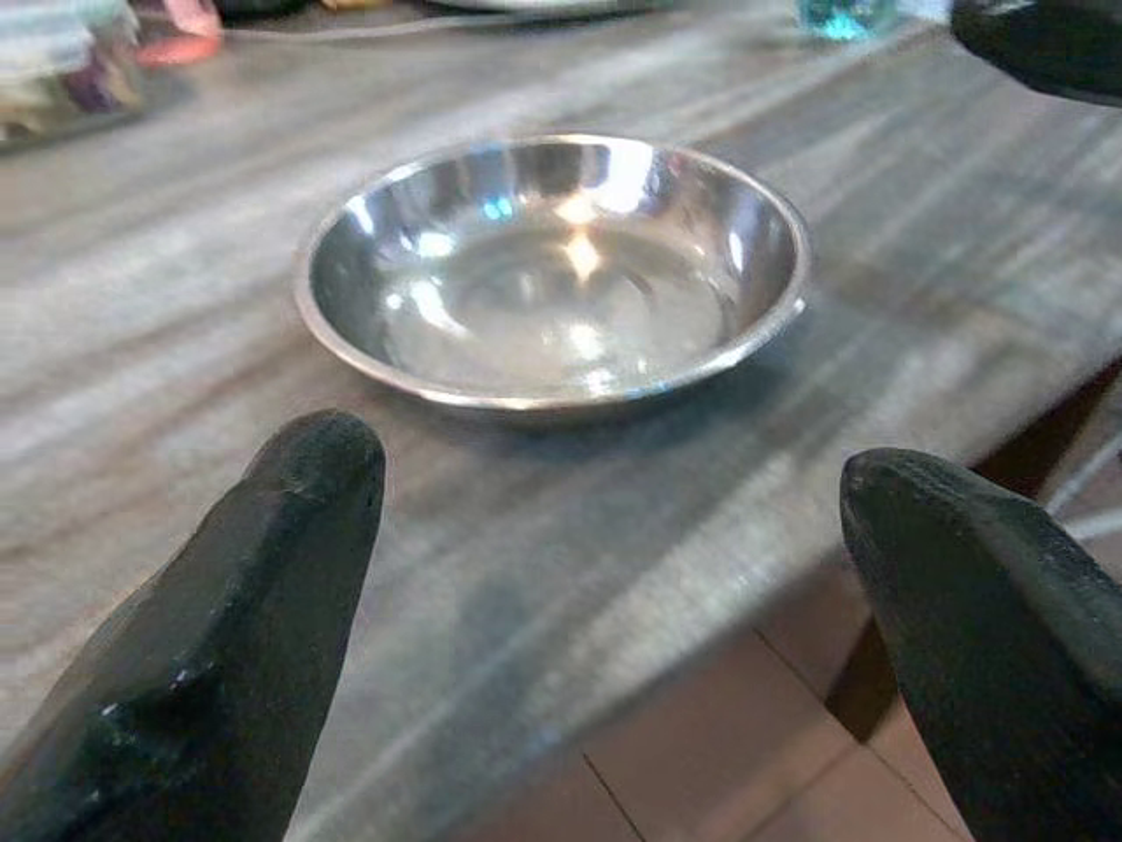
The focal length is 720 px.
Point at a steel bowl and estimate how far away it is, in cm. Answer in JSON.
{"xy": [558, 276], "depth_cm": 23.8}
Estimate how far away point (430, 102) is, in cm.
36.5
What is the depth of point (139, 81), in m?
0.39
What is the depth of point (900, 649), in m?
0.09
